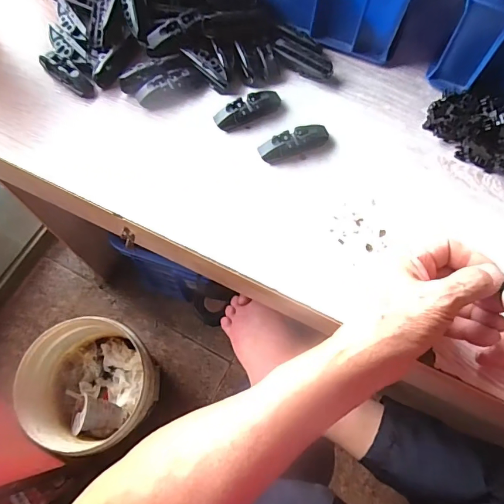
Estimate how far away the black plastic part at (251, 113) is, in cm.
42.1
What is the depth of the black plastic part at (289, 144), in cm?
40.8
